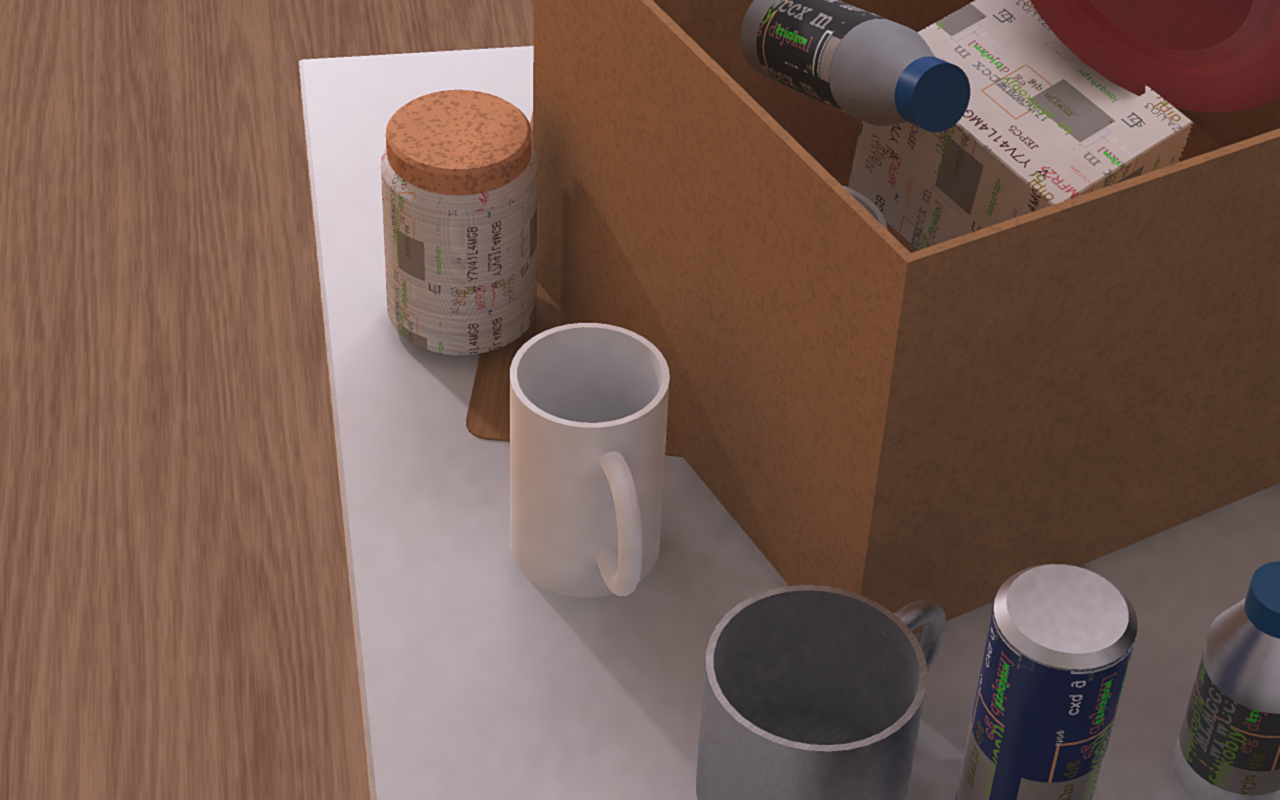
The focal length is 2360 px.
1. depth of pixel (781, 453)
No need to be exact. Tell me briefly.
Pixel (781, 453) appears at a camera distance of 1021 mm.
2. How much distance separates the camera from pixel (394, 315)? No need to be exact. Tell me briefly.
Looking through the camera, pixel (394, 315) is about 1164 mm away.
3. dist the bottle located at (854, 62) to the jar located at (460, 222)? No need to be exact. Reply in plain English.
Straight-line distance, the bottle located at (854, 62) to the jar located at (460, 222): 205 mm.
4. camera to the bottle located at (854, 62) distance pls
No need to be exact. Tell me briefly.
The depth of the bottle located at (854, 62) is 1019 mm.
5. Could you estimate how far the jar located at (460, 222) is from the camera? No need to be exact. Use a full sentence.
By my estimate, the jar located at (460, 222) is 1103 mm from the camera.
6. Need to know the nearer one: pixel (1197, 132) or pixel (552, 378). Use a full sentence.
Between pixel (1197, 132) and pixel (552, 378), the lens is nearest to pixel (552, 378).
